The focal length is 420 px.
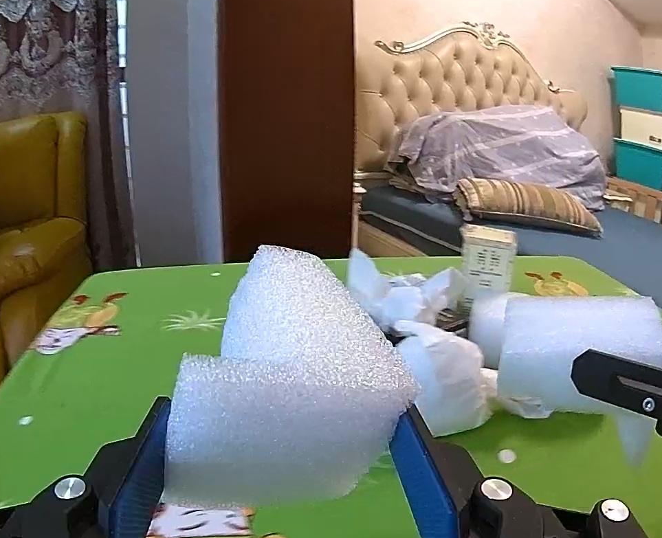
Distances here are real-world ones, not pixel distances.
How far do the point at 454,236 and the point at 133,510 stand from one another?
4.947 feet

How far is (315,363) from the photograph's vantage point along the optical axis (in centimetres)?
10.4

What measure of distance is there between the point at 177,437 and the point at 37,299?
38.49 inches

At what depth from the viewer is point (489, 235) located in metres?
0.39

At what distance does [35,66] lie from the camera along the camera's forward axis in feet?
4.26

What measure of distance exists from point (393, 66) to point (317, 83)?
1410 mm

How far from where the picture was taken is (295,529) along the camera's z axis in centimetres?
19.5

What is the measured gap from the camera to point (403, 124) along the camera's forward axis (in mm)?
2054

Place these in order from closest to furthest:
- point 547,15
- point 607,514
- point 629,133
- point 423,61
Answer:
point 607,514
point 423,61
point 547,15
point 629,133

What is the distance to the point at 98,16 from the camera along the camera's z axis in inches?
51.37

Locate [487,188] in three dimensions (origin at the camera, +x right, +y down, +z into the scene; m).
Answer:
(0.571, -0.297, 1.457)

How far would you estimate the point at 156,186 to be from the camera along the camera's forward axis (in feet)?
4.89

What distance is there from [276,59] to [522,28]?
2477 mm

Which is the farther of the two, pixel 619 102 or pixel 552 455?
pixel 619 102

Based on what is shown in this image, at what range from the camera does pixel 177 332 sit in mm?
392

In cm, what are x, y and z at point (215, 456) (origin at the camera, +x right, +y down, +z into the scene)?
(-2.6, 4.3, 8.8)

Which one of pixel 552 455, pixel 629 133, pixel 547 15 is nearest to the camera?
pixel 552 455

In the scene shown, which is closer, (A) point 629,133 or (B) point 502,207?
(B) point 502,207

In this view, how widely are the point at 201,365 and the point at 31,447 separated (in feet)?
0.79

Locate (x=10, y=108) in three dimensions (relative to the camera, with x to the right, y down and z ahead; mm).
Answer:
(-1311, -717, 1311)

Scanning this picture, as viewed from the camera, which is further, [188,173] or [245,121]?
[188,173]

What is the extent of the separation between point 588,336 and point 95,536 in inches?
7.50

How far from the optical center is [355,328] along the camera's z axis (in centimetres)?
12.3
